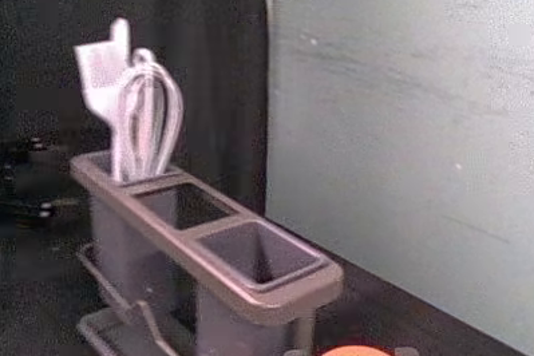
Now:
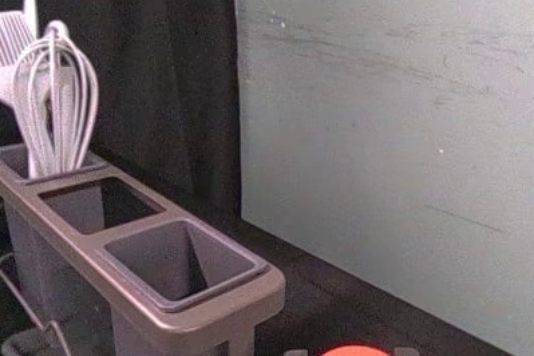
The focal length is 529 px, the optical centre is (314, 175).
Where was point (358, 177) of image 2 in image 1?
[378, 186]
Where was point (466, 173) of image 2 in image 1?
[481, 186]
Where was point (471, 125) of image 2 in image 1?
[488, 142]
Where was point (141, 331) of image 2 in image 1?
[232, 306]
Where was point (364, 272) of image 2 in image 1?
[381, 275]
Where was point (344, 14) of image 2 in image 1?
[372, 34]
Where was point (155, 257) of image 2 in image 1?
[232, 250]
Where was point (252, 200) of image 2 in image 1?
[276, 203]
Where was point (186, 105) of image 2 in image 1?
[219, 112]
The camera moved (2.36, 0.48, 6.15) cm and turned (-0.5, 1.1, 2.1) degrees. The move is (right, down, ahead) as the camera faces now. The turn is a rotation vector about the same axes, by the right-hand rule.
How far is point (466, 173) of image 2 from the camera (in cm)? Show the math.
Match in image 1: (481, 186)
Lens distortion: small
Corrected for the turn = (481, 186) rotated by (0.5, -1.1, -2.1) degrees = (470, 175)
Parallax in x = 470 - 466 = 4 px, too small to triangulate
Estimated depth: about 74.0 cm
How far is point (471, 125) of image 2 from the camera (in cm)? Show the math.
Match in image 1: (488, 142)
Lens distortion: small
Corrected for the turn = (488, 142) rotated by (0.5, -1.1, -2.1) degrees = (476, 131)
Parallax in y = 131 - 125 = 6 px, too small to triangulate
Estimated depth: about 71.5 cm
